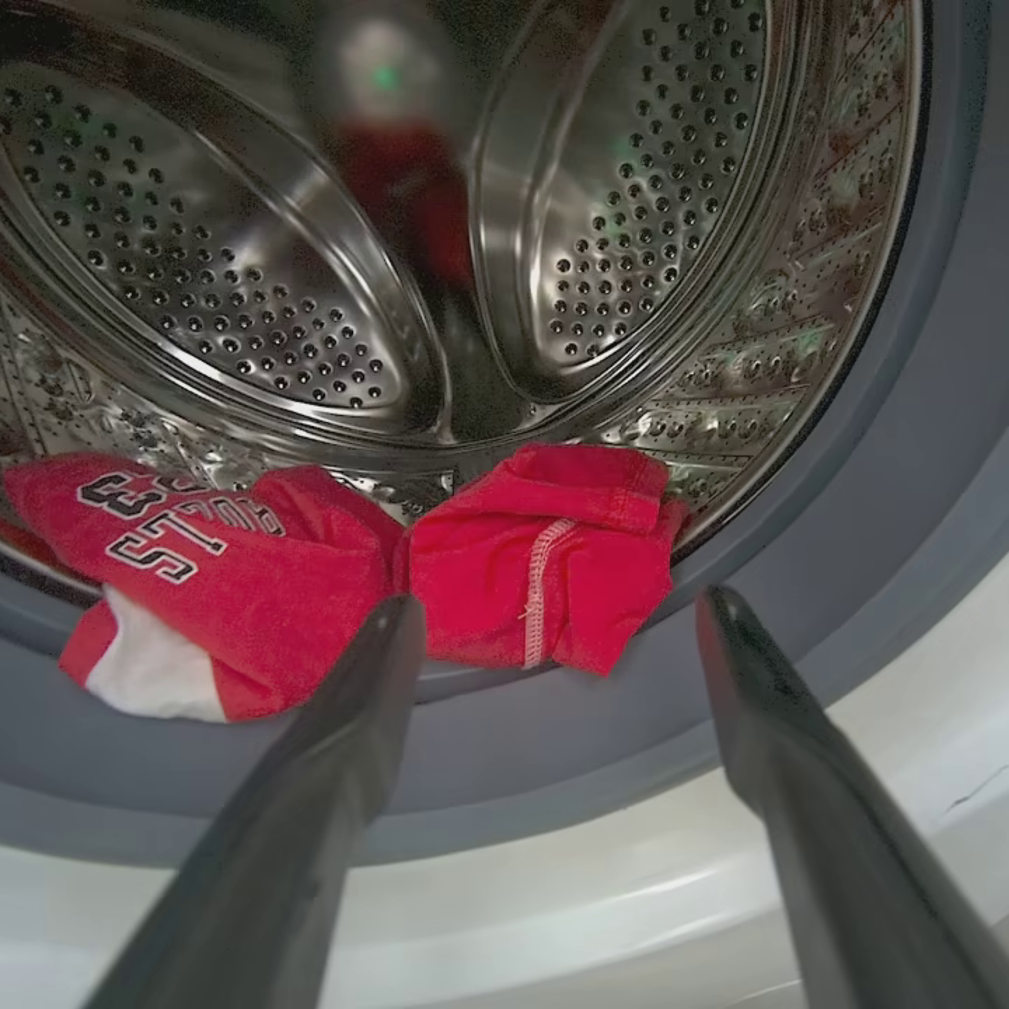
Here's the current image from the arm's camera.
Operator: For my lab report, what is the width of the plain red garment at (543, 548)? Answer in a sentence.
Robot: Width-wise, the plain red garment at (543, 548) comes in at 8.8 cm.
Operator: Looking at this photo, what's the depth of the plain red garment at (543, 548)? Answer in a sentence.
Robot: In this image, the depth of the plain red garment at (543, 548) is roughly 22.9 cm.
